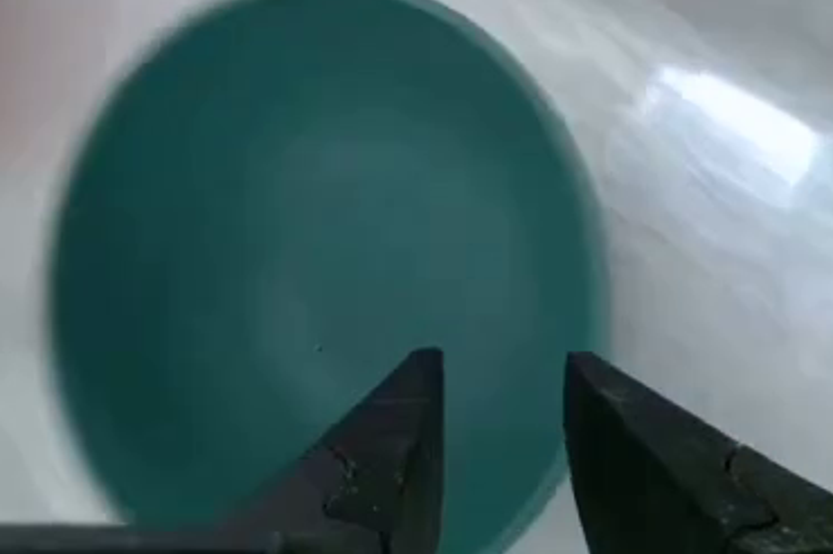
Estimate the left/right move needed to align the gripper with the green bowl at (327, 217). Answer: 1.7 inches to the left
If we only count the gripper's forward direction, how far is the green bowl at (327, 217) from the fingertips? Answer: about 4.2 inches
